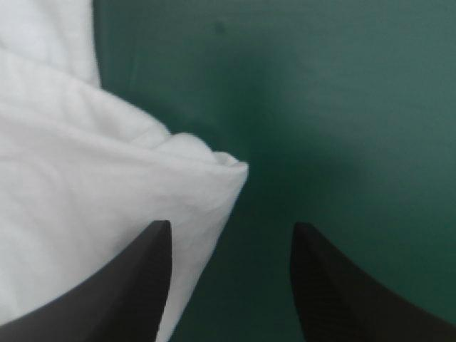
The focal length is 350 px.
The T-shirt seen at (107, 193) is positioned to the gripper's left.
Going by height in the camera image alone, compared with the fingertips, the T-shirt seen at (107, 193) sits higher.
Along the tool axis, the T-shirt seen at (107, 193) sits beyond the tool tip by 1.0 in.
